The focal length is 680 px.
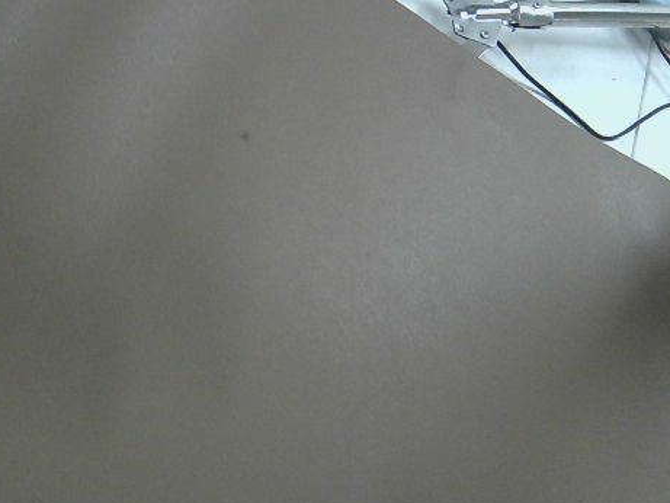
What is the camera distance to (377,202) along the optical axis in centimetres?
29.8

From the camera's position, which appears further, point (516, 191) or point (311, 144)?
point (516, 191)

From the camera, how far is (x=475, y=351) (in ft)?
0.972

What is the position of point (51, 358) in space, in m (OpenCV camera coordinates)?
(-0.093, 0.035, 0.217)

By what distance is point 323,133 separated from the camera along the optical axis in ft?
0.972

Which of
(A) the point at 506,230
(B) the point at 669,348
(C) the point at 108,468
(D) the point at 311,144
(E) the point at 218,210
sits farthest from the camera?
(B) the point at 669,348

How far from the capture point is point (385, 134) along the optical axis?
12.29 inches

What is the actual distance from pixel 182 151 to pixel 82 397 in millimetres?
101

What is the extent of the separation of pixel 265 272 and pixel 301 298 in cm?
1.8

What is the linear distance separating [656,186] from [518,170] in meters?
0.095

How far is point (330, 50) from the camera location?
313mm

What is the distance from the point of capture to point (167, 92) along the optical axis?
0.268 meters

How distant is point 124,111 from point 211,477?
0.140 metres

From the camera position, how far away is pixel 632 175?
0.379 metres

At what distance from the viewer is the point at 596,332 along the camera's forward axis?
13.03 inches

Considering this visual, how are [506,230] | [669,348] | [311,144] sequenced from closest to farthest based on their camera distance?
1. [311,144]
2. [506,230]
3. [669,348]

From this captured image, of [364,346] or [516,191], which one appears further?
[516,191]

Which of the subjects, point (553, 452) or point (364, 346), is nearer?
point (364, 346)

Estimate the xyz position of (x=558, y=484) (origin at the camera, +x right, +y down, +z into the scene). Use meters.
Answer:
(0.094, 0.099, 0.294)

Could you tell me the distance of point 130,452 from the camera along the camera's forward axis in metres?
0.219

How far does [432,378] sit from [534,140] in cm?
14.5

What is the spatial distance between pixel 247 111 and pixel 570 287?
6.88 inches

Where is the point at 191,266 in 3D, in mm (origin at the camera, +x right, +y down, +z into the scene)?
(-54, 6, 249)
